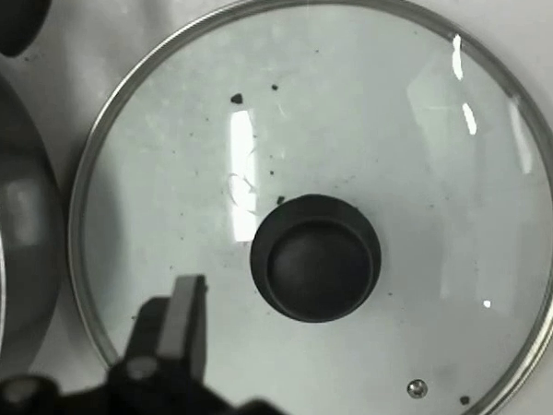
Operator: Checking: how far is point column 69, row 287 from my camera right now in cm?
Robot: 35.6 cm or so.
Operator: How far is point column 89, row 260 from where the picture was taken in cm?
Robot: Around 35.4 cm.
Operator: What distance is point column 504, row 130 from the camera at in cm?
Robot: Estimated at 32.9 cm.
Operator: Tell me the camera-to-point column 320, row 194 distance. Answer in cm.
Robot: Somewhere near 31.3 cm.
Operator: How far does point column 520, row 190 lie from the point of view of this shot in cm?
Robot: Roughly 33.2 cm.
